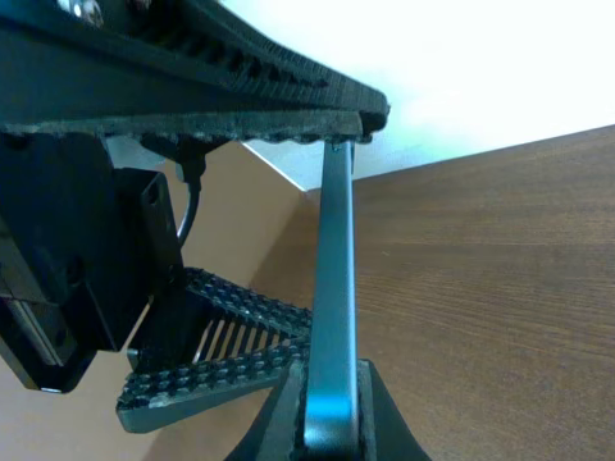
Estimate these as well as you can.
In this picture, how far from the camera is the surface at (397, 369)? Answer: I'd say 43.8 cm.
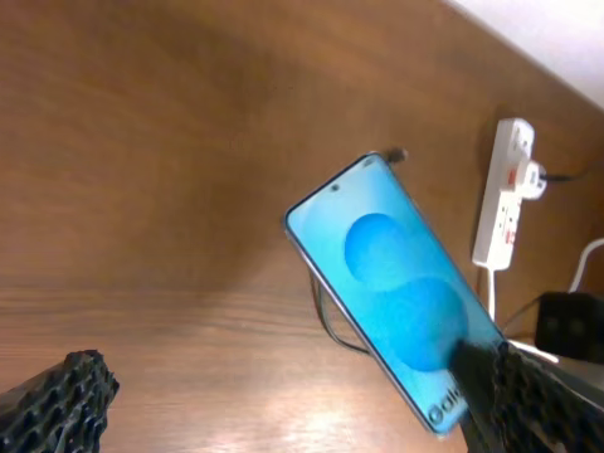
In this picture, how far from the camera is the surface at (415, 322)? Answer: I'd say 21.9 cm.
